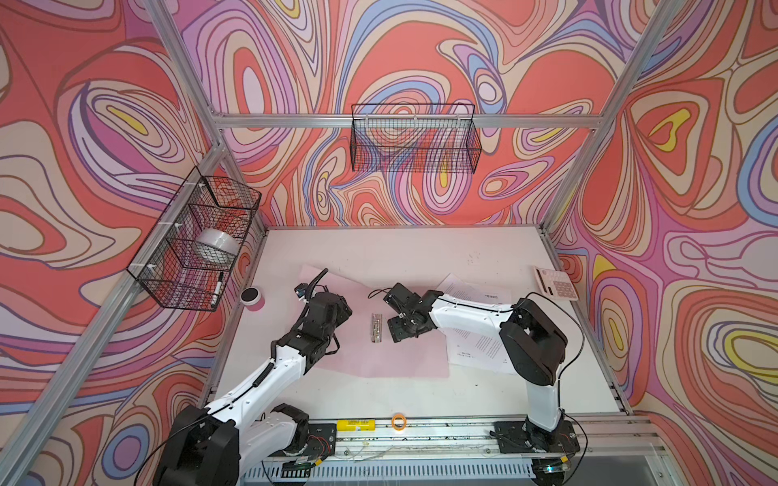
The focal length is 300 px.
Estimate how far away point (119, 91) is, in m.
0.614
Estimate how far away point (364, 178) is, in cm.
111.7
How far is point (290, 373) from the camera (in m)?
0.548
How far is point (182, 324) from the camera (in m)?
0.797
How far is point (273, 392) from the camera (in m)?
0.511
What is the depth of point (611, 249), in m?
0.904
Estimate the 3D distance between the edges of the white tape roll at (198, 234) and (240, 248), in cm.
11.7
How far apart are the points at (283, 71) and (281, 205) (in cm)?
49.7
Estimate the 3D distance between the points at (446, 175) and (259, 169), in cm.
68.0
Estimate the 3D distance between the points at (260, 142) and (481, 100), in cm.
72.5
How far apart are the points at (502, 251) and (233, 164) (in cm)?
103.1
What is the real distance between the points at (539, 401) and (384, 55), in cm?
93.1
